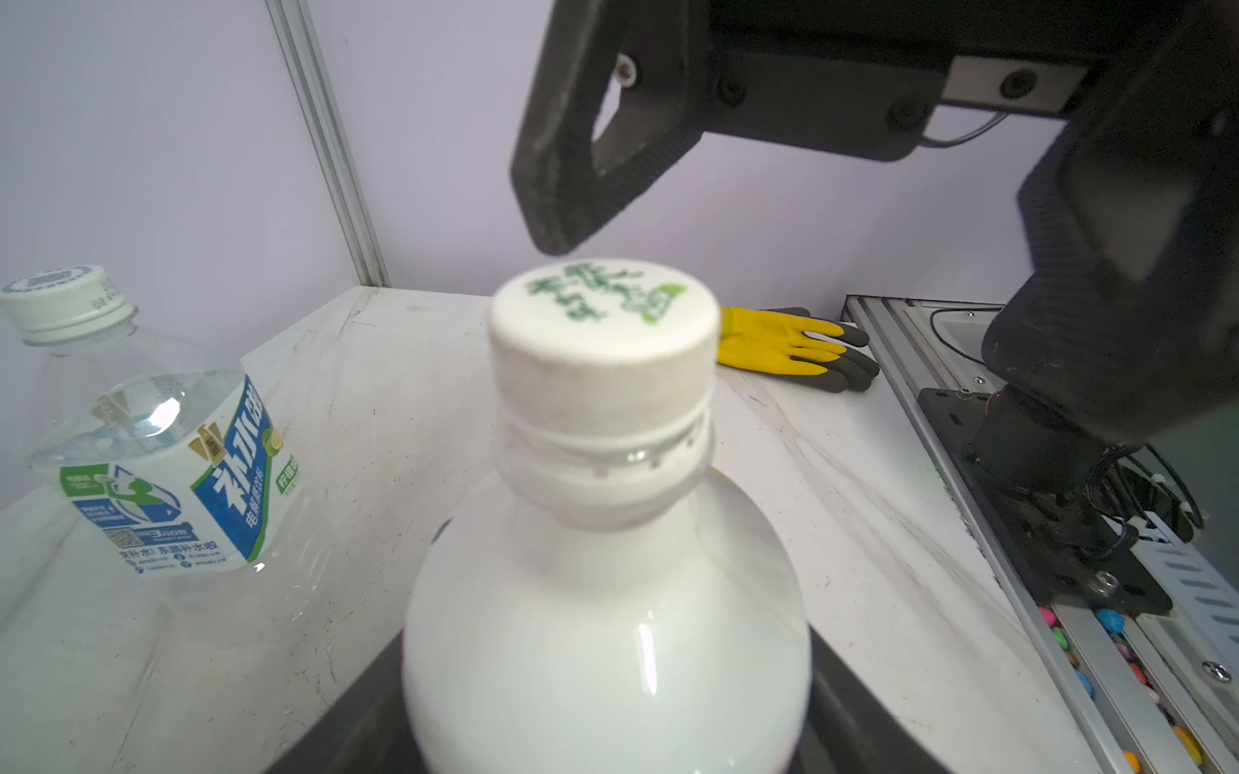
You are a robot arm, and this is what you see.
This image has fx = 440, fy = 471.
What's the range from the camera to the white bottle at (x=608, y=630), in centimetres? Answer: Looks like 6.1 cm.
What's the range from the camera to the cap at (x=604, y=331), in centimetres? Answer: Looks like 4.9 cm.
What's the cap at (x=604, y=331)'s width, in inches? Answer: Roughly 1.0 in.
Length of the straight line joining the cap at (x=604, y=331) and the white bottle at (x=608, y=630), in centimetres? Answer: That's roughly 4.0 cm.
